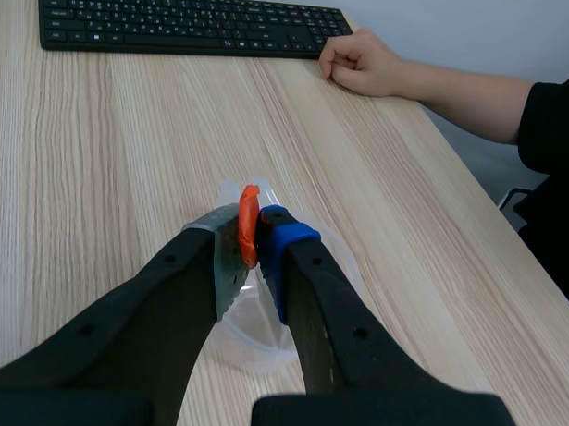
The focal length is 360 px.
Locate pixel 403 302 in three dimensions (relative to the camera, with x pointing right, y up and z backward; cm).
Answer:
(10.6, -8.0, -32.0)

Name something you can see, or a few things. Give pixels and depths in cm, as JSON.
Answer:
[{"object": "worktop", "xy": [107, 176], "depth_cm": 32.0}, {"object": "keyboard", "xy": [186, 24], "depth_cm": 45.3}]

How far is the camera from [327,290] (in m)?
0.078

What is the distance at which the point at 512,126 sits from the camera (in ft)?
1.683

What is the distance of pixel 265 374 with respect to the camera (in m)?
0.259

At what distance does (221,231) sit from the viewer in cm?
10.8

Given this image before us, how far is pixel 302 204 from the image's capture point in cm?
35.5

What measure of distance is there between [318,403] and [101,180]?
32.0cm

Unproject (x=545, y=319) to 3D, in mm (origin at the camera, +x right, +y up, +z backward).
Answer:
(257, -105, -349)

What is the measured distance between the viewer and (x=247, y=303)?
0.870ft

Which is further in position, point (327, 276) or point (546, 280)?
point (546, 280)

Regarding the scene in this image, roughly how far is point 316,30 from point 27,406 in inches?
22.33

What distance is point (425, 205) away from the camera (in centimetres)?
39.7

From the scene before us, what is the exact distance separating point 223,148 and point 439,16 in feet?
1.478

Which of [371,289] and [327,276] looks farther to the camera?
[371,289]

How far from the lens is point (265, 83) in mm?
449

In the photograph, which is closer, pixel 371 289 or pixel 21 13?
pixel 371 289

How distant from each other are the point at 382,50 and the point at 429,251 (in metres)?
0.270
